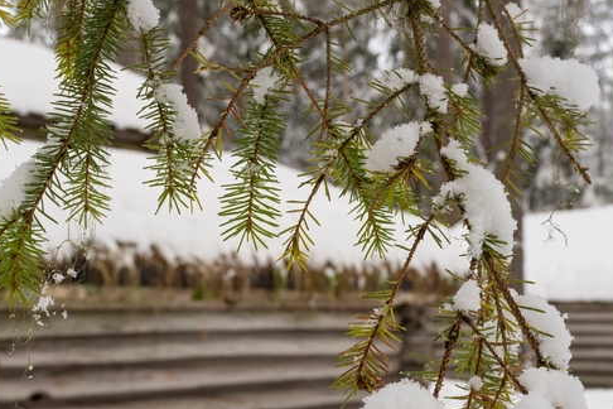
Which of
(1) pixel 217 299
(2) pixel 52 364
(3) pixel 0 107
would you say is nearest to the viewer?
(3) pixel 0 107

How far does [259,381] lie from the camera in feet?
22.6

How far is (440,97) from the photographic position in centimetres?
125

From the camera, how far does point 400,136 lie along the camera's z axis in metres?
1.25

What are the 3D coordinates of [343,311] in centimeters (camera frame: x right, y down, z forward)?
(35, 105, 783)

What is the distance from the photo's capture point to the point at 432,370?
3.74ft

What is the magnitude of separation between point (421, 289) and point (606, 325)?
8336 mm

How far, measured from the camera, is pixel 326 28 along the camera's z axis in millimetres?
1317

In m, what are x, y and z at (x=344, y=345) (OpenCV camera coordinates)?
(0.36, 1.34, 7.59)

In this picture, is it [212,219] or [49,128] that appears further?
[212,219]

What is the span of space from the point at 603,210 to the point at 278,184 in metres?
16.4

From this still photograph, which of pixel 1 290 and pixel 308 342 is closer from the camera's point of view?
pixel 1 290

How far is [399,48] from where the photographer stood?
2089mm

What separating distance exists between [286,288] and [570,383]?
565cm

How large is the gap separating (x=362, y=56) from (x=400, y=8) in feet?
48.1

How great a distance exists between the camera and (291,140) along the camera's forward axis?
17.8 meters

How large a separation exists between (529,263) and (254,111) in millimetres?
14291

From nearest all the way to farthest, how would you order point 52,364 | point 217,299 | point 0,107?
point 0,107, point 52,364, point 217,299

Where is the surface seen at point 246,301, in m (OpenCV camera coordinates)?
(-0.50, 0.81, 6.68)

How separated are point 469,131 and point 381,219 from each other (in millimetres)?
214

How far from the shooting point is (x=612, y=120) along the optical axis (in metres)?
30.8

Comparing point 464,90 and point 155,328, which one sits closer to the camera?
point 464,90

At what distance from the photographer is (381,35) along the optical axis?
1579 centimetres
